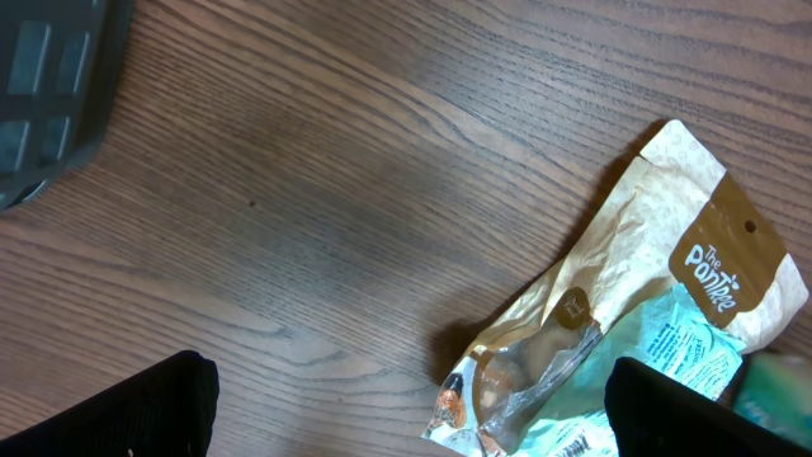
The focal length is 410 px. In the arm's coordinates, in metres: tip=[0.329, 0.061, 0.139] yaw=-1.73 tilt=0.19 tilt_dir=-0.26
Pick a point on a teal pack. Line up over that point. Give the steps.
Teal pack: at (664, 335)
Where the gripper would land: (400, 221)
Gap right in the image ≈ 0.128 m
Gap up in the image ≈ -0.042 m
Image right, in the arm's axes = (cos(yaw), sin(yaw)) = (cos(-1.73), sin(-1.73)) = (-0.159, -0.987)
Image up, in the arm's axes = (-sin(yaw), cos(yaw)) = (0.987, -0.159)
Move = gap right × image right + gap up × image up = 0.128 × (-0.159, -0.987) + (-0.042) × (0.987, -0.159) = (-0.062, -0.120) m
New position = tip + move = (0.329, 0.061) + (-0.062, -0.120) = (0.267, -0.059) m
Length of the move = √((-0.062)² + (-0.120)²) = 0.135 m
Lined up already (within 0.02 m)? 0.135 ≥ 0.02, so no
